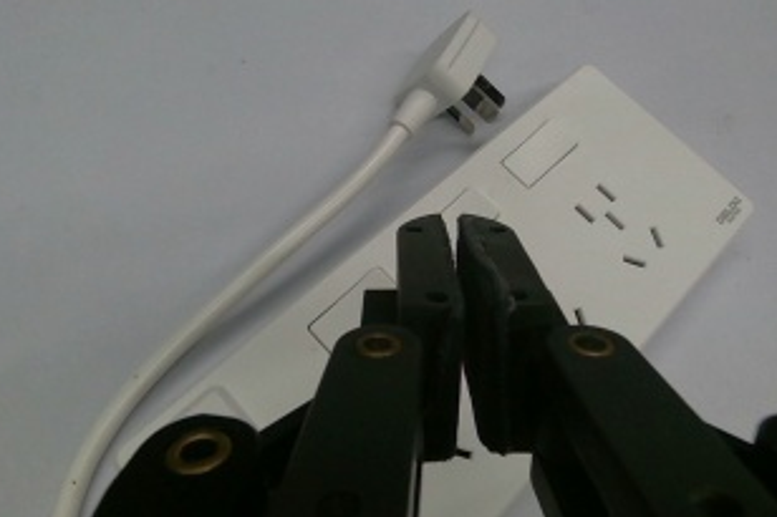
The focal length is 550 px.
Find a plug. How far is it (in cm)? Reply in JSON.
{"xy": [445, 84], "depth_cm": 19.8}
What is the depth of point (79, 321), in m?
0.18
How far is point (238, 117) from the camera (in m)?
0.22
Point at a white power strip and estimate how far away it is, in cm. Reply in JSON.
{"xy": [624, 213], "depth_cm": 19.4}
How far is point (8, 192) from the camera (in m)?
0.19
